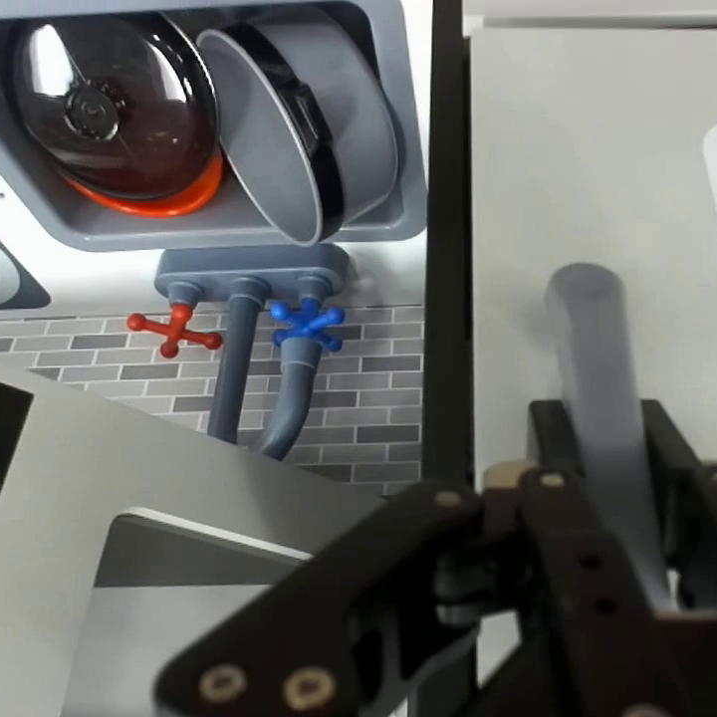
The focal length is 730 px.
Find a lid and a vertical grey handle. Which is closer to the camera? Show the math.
Lid: at (113, 86), depth ≈ 39.6 cm
Vertical grey handle: at (586, 290), depth ≈ 18.3 cm
Compare the depths: 18.3 < 39.6
Closer to the camera: vertical grey handle
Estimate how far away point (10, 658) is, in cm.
19.7
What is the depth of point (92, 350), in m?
0.547
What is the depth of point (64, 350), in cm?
54.9
